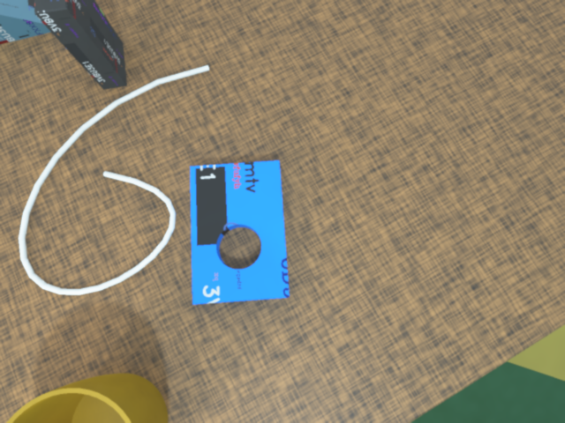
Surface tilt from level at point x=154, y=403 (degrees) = 82
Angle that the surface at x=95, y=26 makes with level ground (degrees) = 90
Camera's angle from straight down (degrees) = 12
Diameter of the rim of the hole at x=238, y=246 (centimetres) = 3.6
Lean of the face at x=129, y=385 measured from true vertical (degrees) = 6
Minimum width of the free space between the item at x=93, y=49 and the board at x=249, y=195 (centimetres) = 10.5
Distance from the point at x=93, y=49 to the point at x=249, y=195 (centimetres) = 16.5
